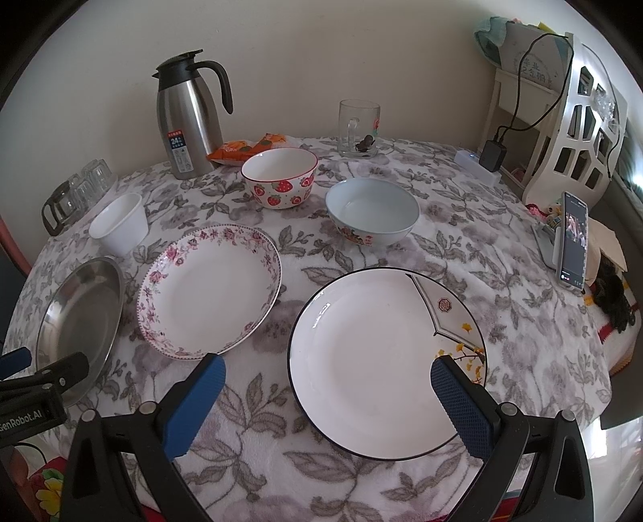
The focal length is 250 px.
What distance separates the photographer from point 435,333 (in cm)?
22.9

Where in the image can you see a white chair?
(578,132)

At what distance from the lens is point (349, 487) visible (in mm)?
151

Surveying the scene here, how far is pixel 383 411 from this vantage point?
19.0 cm

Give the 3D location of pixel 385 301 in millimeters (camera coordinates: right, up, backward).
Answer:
(61, -19, -249)

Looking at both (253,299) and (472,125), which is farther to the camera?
(472,125)

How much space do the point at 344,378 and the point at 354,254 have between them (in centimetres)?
14.8

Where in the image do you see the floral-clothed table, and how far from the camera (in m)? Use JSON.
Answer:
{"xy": [361, 473], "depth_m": 0.158}

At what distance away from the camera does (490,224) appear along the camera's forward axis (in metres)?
0.34

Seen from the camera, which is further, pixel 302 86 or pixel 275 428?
pixel 302 86

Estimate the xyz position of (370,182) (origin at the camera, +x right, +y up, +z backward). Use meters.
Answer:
(0.060, 0.135, -0.310)

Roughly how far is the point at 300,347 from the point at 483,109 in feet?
2.51

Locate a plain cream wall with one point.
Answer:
[321, 60]

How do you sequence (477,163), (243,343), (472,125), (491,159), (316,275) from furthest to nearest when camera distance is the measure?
(472,125) > (477,163) > (491,159) > (316,275) > (243,343)

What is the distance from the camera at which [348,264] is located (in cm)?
28.3

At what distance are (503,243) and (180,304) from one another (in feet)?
1.52

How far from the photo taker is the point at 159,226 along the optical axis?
340 millimetres

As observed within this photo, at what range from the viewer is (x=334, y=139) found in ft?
1.67

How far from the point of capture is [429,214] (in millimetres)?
344

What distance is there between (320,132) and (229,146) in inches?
9.55
